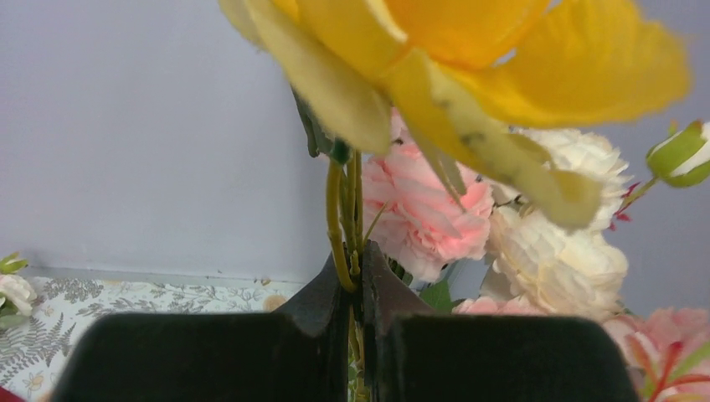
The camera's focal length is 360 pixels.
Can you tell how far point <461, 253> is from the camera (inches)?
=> ~6.7 in
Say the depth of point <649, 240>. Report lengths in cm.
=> ~45.9 cm
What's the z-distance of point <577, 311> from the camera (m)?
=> ~0.156 m
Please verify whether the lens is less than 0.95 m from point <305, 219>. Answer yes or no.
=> Yes
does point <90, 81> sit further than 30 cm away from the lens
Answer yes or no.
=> Yes
